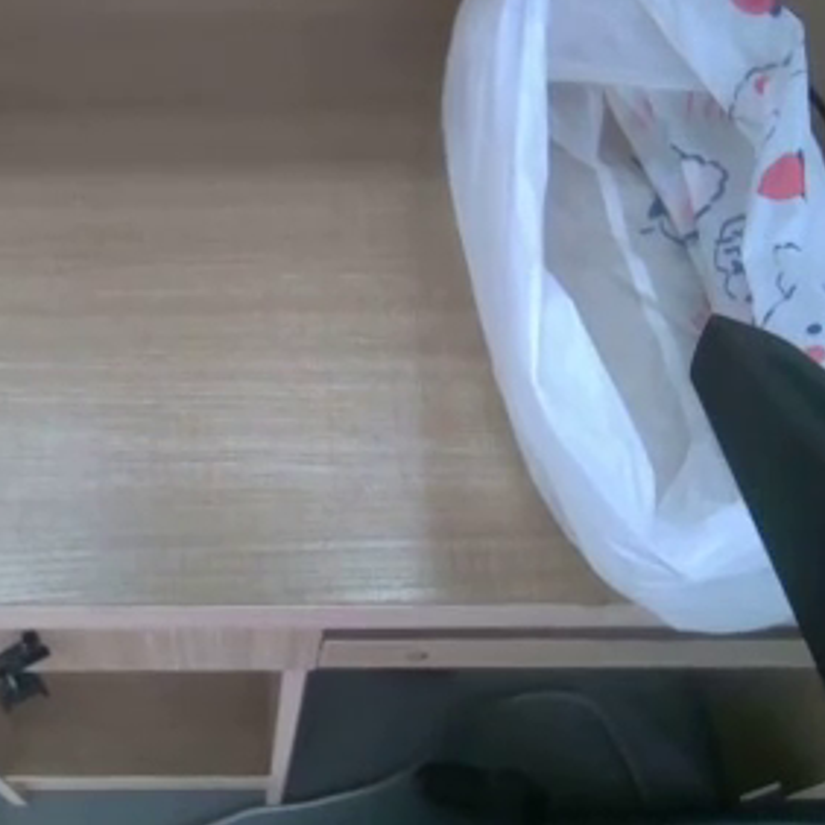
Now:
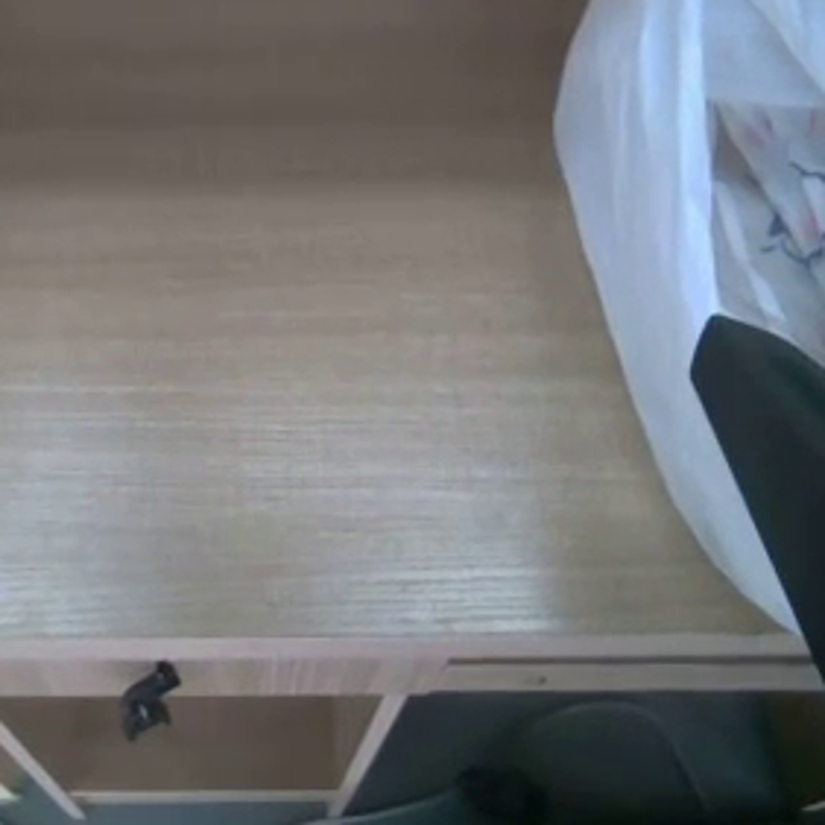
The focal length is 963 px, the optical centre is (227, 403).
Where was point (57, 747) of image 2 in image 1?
out of view
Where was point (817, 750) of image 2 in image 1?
[751, 738]
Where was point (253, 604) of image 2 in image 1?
[109, 572]
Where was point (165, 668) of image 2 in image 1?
[30, 638]
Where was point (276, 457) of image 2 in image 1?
[144, 431]
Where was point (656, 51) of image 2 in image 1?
[510, 31]
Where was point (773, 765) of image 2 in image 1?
[711, 754]
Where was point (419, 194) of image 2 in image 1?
[308, 177]
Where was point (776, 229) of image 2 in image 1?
[656, 211]
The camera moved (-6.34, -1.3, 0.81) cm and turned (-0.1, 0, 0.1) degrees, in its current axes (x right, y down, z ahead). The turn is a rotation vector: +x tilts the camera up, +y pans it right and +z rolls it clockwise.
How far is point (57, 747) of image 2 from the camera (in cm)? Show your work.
In image 1: out of view, so can't triangulate
Depth by eye ~ 87.2 cm
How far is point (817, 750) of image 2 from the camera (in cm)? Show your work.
In image 1: (751, 738)
Lens distortion: small
Corrected for the turn = (751, 738) rotated by (0.1, 0, -0.1) degrees = (751, 735)
Parallax in x = 751 - 817 = -66 px
Pixels from centre = 751 - 227 = 524 px
Depth = (focal length * move right - pixels from centre * move ahead) / parallax = (963 * (-6.34) - 524 * 0.81) / (-66) = (-6105.42 - 424.44) / (-66) = -6529.86 / (-66) = 98.9 cm
